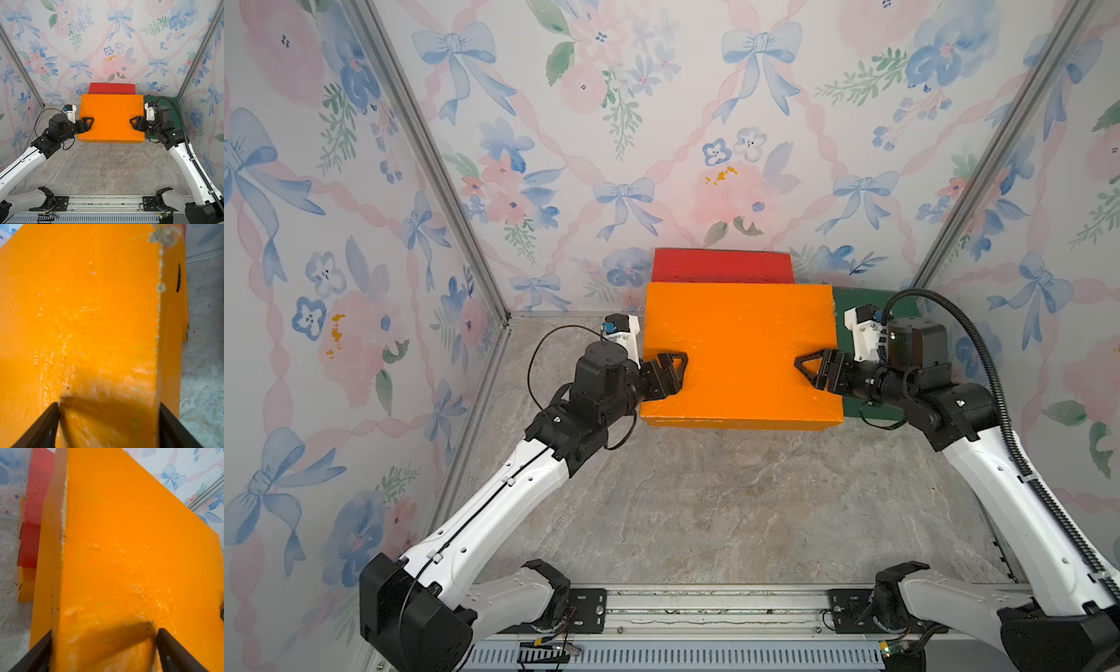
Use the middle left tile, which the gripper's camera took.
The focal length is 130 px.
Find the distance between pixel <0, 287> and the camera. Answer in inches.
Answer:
6.6
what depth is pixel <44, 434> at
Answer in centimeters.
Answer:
7.2
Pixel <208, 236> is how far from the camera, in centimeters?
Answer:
39.4
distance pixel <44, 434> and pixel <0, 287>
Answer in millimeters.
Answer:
181
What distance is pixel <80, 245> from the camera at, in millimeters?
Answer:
85
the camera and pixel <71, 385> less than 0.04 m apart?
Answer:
no
